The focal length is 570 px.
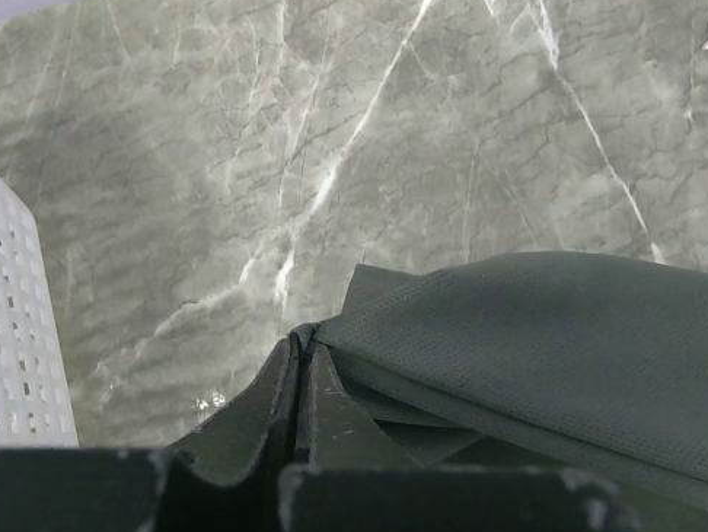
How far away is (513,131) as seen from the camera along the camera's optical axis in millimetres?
228

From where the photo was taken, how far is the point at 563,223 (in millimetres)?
219

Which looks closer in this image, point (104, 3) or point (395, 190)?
point (395, 190)

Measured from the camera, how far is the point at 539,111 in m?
0.23

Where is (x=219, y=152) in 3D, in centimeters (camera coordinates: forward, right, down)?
(24.2, -5.8, -4.8)

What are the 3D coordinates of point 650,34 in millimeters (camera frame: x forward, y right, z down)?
(229, 115, -90)

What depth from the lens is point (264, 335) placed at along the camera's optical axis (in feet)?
0.74

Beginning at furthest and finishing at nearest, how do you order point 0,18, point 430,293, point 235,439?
1. point 0,18
2. point 430,293
3. point 235,439

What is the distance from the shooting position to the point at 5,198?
21.1 centimetres

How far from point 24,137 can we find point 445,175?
191mm

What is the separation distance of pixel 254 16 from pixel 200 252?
4.25 inches

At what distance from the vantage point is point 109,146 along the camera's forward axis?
9.83 inches

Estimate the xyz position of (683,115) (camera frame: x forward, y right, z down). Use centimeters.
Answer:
(22.1, 12.4, -5.6)

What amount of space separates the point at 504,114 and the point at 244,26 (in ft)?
0.39

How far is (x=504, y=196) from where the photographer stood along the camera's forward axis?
0.22 m

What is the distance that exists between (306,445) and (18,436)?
0.13 meters

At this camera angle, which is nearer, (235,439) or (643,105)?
(235,439)

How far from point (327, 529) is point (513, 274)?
172 mm

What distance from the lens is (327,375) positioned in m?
0.12

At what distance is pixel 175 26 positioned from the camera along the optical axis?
25.8cm

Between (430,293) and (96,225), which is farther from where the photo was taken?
(96,225)

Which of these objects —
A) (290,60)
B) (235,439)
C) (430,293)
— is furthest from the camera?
(290,60)

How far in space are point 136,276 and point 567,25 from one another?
0.667ft
